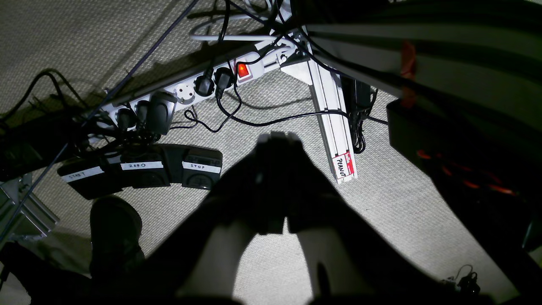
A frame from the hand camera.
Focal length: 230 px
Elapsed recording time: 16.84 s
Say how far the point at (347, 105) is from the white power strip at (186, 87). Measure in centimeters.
36.7 cm
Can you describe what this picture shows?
A dim view of a grey carpeted floor with a power strip, plugs, tangled black cables and dark equipment, with a dark gripper at the bottom.
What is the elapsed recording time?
16.84 s
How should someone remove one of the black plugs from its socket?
Grip the plug body, not the cable
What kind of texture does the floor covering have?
Speckled, carpet-like weave
